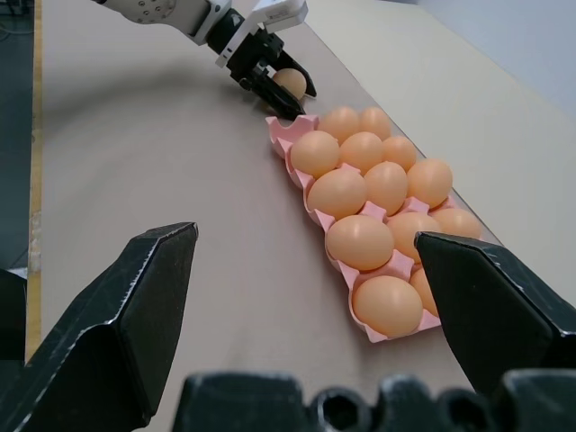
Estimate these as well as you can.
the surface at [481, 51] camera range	0.70 meters
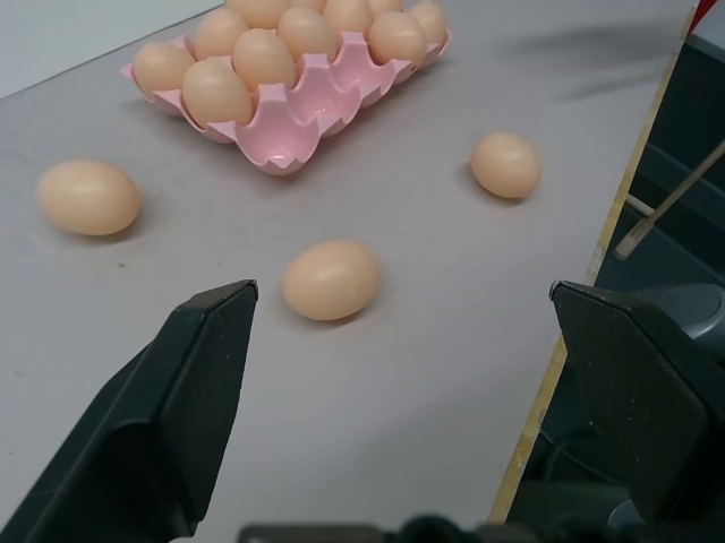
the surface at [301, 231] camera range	0.25 meters
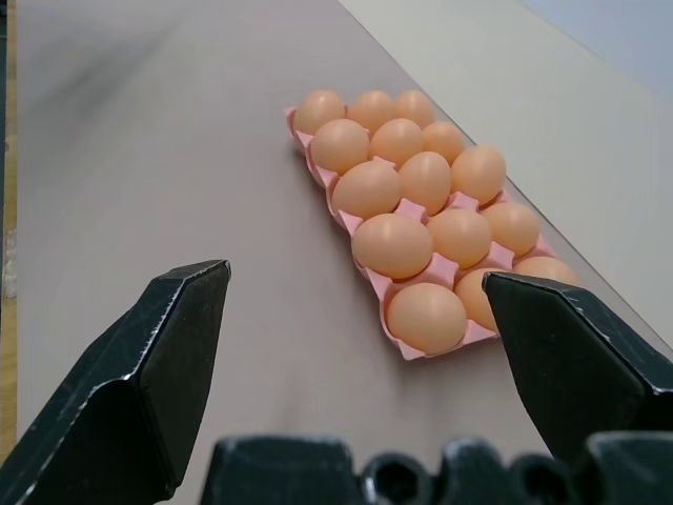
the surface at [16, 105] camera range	0.32 meters
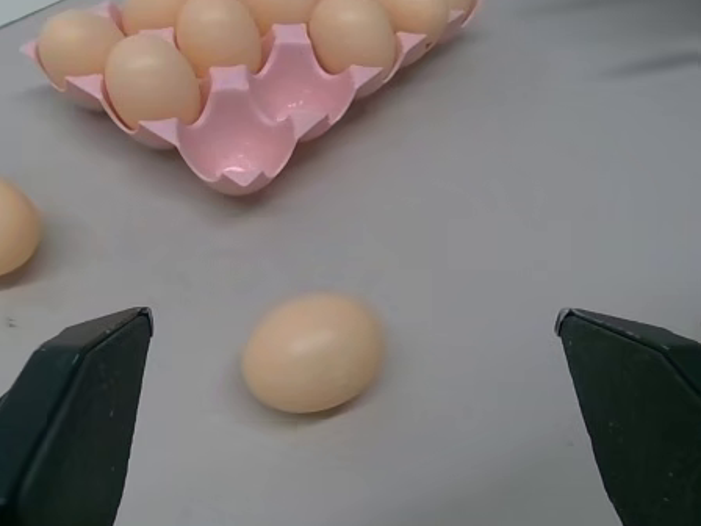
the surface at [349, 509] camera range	0.18 meters
